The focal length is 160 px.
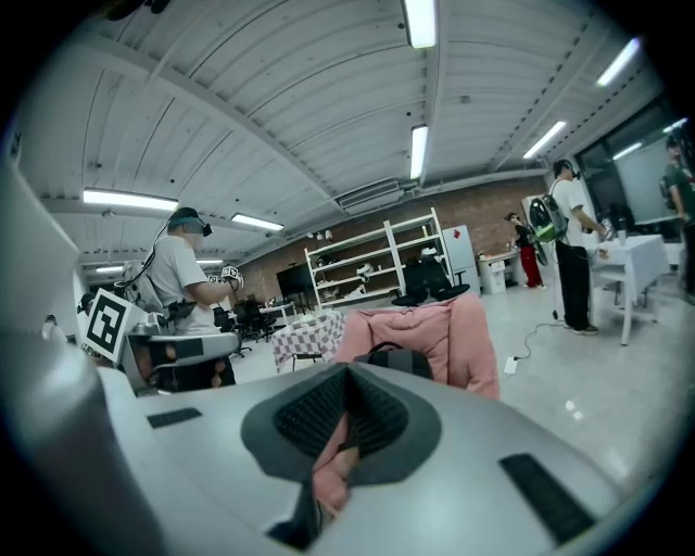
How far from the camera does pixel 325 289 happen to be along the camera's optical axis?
3.878 meters

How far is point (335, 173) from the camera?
2545 mm

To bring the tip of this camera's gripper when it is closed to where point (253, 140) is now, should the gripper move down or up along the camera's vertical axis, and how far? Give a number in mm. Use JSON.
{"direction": "up", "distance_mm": 1557}

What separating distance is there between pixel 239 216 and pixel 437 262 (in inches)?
141.54

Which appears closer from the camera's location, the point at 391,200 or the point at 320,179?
the point at 320,179

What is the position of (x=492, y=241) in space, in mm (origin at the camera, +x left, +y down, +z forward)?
(-3320, -934, 3029)

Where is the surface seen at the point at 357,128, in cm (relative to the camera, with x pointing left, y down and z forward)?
(-11.7, -196.7, 165.3)

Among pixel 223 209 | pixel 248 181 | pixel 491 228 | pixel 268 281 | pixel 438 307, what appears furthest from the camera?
pixel 268 281

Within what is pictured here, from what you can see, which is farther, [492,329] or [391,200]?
[391,200]

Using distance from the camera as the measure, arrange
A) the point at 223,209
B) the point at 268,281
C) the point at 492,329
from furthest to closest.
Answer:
the point at 268,281 > the point at 223,209 > the point at 492,329

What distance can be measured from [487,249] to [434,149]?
245.3 centimetres

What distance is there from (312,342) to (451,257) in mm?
2894

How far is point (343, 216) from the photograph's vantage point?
402.7cm

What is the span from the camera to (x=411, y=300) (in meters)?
2.660

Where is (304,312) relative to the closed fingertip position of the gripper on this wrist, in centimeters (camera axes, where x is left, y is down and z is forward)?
(122.3, 79.2, 435.0)

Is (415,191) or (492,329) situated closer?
(492,329)

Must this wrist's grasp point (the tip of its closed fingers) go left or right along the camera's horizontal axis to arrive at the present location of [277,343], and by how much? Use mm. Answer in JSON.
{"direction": "left", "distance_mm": 752}

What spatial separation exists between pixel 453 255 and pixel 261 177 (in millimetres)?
3612

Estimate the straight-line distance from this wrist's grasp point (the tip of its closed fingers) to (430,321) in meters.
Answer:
0.628

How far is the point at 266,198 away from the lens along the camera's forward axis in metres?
2.684

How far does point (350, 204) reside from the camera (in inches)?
131.05

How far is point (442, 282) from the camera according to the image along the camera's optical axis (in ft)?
8.777

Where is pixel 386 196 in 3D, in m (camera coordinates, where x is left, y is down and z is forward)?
(-0.805, -1.855, 3.261)

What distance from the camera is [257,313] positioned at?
13.870ft

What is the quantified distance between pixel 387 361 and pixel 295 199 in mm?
3404

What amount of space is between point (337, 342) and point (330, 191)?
285.0cm

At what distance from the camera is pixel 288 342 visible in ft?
5.160
